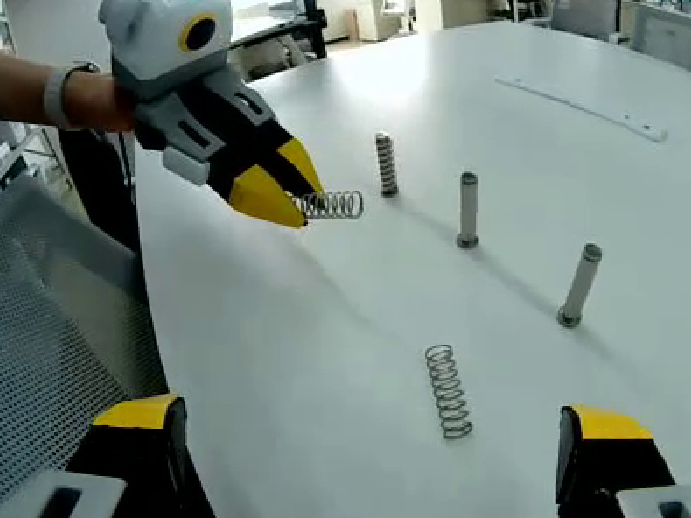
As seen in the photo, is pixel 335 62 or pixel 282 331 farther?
pixel 335 62

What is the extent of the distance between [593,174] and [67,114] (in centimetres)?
48.5

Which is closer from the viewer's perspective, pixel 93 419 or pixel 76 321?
pixel 93 419

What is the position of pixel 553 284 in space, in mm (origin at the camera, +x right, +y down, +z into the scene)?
(143, 20, 228)

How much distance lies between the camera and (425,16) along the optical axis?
320.7cm

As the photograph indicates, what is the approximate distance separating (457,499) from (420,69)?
0.680 m

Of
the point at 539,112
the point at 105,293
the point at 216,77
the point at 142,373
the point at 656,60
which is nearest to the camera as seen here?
the point at 216,77

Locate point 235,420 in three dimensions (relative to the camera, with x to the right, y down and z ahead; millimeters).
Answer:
(-66, 97, 200)

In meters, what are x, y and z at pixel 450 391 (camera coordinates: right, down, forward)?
(0.057, 0.074, 0.191)

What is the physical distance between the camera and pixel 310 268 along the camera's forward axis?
0.284 metres

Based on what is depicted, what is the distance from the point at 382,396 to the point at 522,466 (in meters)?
0.087

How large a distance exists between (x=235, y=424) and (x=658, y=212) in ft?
1.254

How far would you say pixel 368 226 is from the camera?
0.308 metres

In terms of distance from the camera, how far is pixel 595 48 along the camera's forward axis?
2.228 ft

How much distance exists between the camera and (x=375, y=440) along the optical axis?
0.591 ft

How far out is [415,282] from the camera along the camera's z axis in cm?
25.5

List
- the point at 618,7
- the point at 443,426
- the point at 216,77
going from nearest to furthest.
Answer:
the point at 443,426
the point at 216,77
the point at 618,7

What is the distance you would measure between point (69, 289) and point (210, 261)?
0.139m

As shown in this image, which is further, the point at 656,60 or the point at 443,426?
the point at 656,60

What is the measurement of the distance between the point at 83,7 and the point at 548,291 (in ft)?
15.370

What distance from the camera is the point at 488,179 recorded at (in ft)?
1.078

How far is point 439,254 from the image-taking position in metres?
0.271

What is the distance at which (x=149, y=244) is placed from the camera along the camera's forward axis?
349mm
